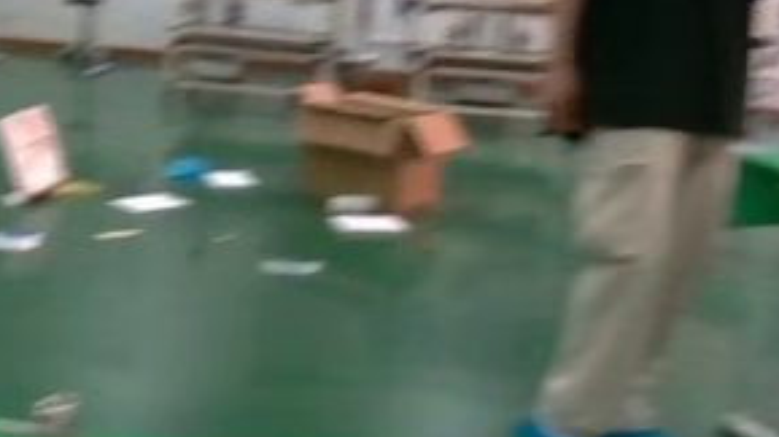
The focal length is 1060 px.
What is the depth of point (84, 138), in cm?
501.7
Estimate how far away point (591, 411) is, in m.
2.236
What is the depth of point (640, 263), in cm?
206.3
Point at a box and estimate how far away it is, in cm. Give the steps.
Location: (370, 144)
Edges: (301, 136), (443, 165)
Size in the image = √((443 - 301)² + (165 - 136)²) = 145 px
Actual size ≈ 61.2 cm
Depth = focal length · actual size / size in the image = 1060 · 61.2 / 145 = 447.4 cm
